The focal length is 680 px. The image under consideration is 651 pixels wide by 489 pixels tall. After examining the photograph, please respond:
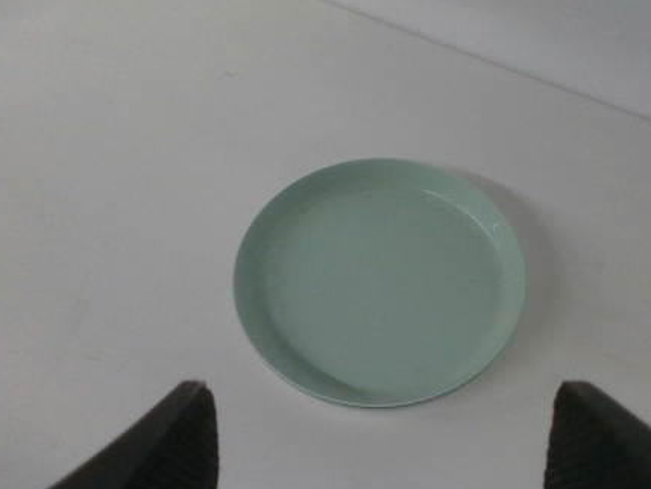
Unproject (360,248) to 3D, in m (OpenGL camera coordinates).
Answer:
(0.024, -0.003, -0.464)

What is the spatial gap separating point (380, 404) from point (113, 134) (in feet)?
1.023

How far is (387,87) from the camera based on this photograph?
1.790 feet

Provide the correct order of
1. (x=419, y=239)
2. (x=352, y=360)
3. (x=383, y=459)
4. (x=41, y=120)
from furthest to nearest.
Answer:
(x=41, y=120) → (x=419, y=239) → (x=352, y=360) → (x=383, y=459)

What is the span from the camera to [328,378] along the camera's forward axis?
0.414m

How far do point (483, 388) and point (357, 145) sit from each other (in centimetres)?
20.8

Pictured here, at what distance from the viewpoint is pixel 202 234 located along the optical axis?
0.488 meters

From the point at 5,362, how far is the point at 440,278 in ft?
0.944

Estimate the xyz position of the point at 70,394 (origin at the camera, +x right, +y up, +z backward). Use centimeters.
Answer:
(-15.9, -9.3, -43.2)

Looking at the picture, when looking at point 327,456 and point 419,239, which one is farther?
point 419,239

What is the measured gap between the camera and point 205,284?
1.526 ft

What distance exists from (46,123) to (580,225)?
0.422 metres

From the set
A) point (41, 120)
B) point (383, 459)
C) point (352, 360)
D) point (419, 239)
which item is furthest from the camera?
point (41, 120)

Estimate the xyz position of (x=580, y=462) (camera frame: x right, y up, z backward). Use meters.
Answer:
(0.038, -0.033, -0.102)

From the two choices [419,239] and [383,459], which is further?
[419,239]

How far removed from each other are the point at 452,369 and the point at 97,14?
463 mm

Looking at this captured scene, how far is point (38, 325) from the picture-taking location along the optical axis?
0.463 meters

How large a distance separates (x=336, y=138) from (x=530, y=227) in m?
0.160

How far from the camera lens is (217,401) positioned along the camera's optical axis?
16.45 inches

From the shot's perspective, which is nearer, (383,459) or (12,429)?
(383,459)

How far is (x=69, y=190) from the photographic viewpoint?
524 millimetres

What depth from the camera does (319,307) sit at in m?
0.443

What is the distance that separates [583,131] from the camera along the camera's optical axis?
49.9cm
